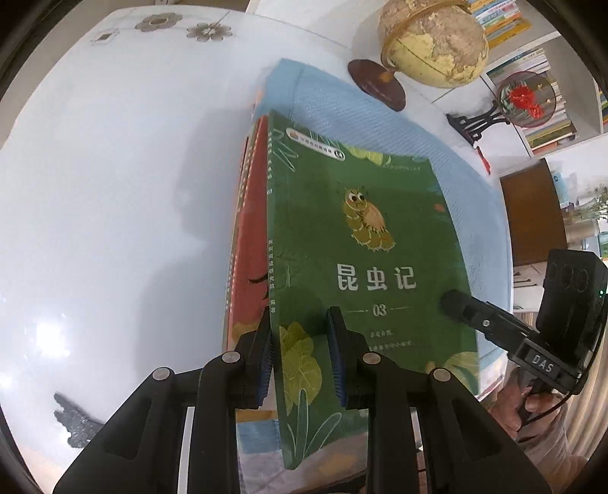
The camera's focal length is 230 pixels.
Depth estimate for the surface at (334, 344), please.
1. 1 inch
2. 3 inches
3. 2 inches
2.
Tell me the distance from the viewpoint to the surface at (416, 168).
1. 2 inches
2. 4 inches
3. 8 inches
3.
the surface at (357, 397) further from lens than the surface at (271, 185)
1. No
2. Yes
1.
Next, the distance between the surface at (132, 307) and the surface at (416, 168).
1. 11 inches
2. 8 inches
1.
